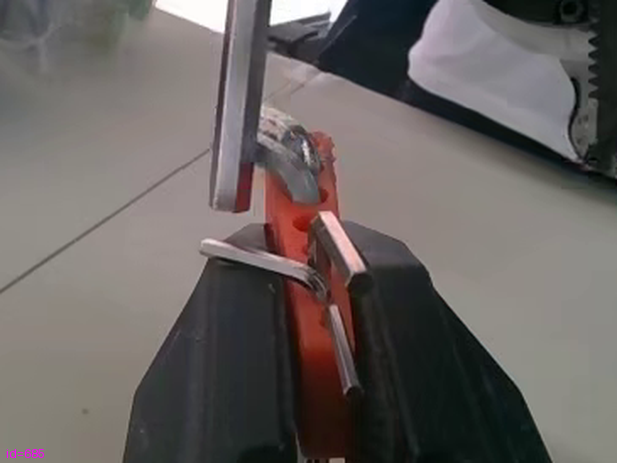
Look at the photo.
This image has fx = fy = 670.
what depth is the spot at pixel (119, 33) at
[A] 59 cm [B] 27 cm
A
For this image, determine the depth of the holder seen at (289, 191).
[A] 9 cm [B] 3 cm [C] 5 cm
A
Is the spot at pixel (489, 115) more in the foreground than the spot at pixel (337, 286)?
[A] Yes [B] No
B
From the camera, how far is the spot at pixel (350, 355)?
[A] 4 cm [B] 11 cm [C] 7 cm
C
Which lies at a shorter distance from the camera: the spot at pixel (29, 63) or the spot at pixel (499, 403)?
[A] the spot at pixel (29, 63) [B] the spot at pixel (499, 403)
B
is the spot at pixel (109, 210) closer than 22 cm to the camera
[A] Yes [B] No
B
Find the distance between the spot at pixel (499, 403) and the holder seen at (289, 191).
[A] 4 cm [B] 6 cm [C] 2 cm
A
